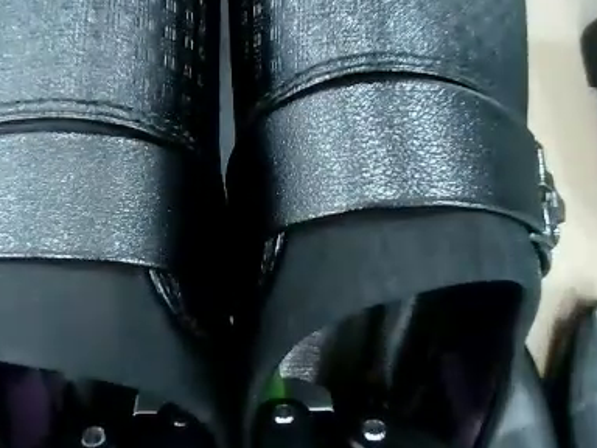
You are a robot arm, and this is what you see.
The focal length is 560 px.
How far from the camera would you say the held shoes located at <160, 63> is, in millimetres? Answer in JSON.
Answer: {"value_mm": 101}
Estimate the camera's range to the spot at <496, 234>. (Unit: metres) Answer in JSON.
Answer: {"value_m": 0.102}
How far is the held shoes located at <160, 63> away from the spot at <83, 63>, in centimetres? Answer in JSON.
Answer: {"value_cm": 1.5}
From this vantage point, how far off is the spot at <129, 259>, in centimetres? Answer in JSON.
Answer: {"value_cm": 9.2}
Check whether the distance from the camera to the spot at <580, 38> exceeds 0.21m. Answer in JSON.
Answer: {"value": true}
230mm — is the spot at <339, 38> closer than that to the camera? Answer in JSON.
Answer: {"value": true}
